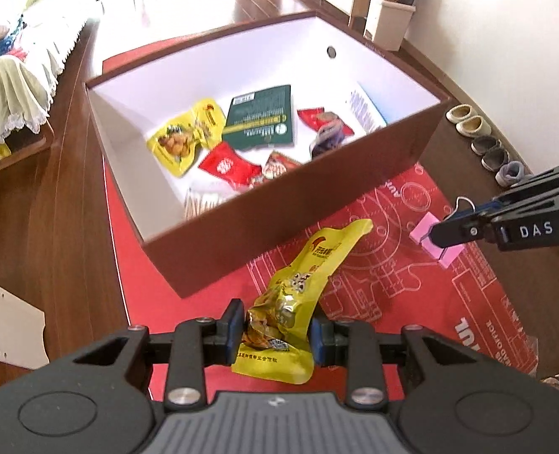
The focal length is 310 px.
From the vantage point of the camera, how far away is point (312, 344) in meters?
0.115

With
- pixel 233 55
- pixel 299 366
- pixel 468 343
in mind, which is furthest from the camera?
pixel 233 55

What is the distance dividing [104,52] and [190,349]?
2.330 metres

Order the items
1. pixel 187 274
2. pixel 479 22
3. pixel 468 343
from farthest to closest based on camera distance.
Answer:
pixel 479 22 > pixel 468 343 > pixel 187 274

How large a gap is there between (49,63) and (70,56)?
841 mm

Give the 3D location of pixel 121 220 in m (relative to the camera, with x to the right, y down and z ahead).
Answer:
(-0.177, -0.007, 0.318)

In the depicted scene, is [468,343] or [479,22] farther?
[479,22]

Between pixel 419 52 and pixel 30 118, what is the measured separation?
227.9cm

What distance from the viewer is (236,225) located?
0.227 m

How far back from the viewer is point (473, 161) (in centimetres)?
133.6

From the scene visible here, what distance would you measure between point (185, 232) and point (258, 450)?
16.3 cm

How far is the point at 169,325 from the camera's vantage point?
0.266 m

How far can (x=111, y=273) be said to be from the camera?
3.013 ft

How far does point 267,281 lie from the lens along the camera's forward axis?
29.3 centimetres

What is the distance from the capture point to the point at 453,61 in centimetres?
151.9

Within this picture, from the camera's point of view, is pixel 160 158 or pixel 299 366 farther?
pixel 160 158

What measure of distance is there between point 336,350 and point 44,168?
1.527 metres

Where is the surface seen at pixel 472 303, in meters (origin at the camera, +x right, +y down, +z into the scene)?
(0.212, 0.083, 0.287)

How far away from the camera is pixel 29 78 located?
2.840 ft

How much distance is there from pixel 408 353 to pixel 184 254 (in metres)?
0.170

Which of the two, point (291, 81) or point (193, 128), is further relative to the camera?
point (291, 81)

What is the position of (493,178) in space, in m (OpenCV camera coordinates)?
(1.087, -0.250, 1.300)

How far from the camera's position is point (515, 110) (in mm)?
1238
